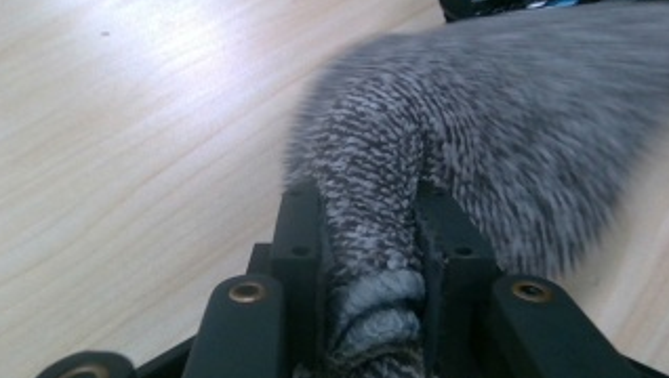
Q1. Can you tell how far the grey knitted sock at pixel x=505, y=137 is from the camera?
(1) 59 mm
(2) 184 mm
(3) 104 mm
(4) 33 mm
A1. (3) 104 mm

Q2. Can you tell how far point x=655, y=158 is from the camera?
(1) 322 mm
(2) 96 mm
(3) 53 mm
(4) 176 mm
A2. (4) 176 mm

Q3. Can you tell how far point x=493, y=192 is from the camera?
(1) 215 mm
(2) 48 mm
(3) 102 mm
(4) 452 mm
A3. (3) 102 mm

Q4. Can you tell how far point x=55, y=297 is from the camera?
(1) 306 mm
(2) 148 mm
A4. (2) 148 mm

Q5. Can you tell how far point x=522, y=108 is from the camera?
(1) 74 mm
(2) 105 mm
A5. (2) 105 mm

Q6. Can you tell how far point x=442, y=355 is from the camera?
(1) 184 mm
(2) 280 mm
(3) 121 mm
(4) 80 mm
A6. (4) 80 mm

